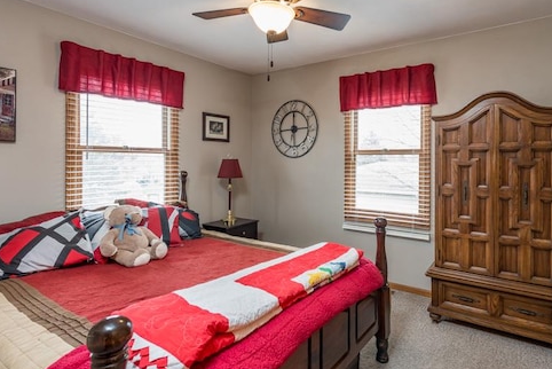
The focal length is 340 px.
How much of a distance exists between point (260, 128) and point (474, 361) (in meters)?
3.40

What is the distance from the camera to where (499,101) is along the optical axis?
2.71 m

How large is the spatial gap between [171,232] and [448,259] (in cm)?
241

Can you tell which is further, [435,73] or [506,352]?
[435,73]

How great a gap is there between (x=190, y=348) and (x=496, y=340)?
2647 millimetres

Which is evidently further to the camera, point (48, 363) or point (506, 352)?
point (506, 352)

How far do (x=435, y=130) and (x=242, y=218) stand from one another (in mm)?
2622

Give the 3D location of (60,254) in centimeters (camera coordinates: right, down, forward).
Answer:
(-143, 46, 230)

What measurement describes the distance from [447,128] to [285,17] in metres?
1.78

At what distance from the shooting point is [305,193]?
14.4 ft

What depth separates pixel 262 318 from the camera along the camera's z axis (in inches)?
58.6

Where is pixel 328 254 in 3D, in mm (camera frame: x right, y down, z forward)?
(334, 447, 2260)

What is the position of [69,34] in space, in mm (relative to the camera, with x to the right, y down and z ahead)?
(-1770, -1282, 2834)

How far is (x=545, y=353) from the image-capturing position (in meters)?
2.61

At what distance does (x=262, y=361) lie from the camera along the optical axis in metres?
1.34

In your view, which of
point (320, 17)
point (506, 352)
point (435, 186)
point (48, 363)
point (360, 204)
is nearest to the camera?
point (48, 363)

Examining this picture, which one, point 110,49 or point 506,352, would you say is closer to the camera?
point 506,352

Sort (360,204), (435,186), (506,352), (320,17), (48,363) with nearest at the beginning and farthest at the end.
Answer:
(48,363)
(320,17)
(506,352)
(435,186)
(360,204)

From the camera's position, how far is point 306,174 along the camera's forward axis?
14.3ft

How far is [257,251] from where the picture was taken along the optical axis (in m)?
2.76

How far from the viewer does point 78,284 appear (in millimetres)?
2012

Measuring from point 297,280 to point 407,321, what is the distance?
179 cm

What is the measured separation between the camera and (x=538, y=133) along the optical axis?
2.61 m
